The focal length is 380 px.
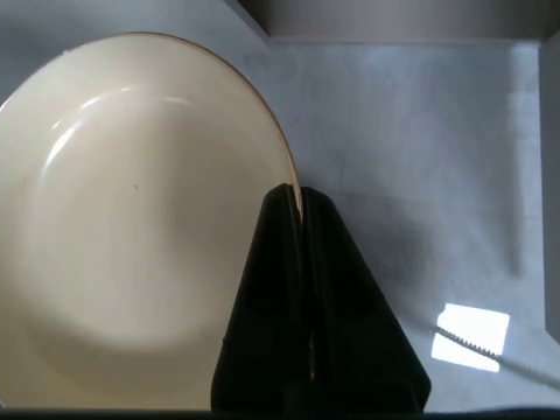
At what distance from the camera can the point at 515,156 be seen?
0.672 meters

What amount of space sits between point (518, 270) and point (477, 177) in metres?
0.177

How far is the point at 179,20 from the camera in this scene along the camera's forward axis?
20.21 inches

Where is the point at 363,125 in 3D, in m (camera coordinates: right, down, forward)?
(0.158, -0.162, 0.735)

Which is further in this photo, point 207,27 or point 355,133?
point 355,133

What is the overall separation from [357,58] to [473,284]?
1.541 feet

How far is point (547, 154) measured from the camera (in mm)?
528

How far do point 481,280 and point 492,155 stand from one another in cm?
22.5

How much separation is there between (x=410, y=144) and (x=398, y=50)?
173 millimetres

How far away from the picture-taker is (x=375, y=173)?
0.737m

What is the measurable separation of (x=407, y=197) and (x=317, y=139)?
0.205 m

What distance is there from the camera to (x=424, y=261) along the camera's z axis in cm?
72.8

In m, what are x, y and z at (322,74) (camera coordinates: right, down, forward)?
(0.081, -0.265, 0.745)

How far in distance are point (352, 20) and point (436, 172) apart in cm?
30.5

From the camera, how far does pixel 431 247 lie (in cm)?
72.1

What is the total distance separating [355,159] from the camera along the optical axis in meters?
0.745

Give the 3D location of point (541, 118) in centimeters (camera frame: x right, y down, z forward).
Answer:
(36.8, -12.9, 54.5)

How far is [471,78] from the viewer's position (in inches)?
26.78

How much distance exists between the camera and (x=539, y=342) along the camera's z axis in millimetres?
681
